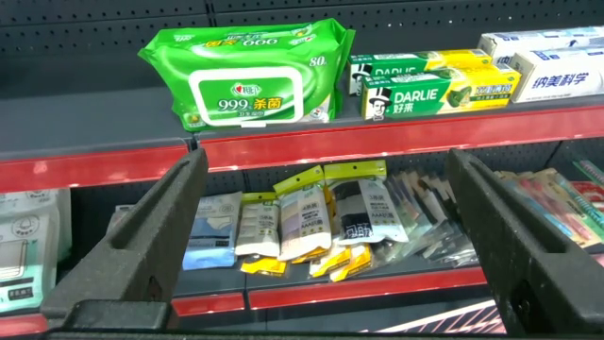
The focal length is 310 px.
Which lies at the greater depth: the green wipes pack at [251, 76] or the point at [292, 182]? the point at [292, 182]
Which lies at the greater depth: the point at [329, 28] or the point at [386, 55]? the point at [386, 55]
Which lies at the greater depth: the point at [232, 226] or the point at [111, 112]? the point at [232, 226]
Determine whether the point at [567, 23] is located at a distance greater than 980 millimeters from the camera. no
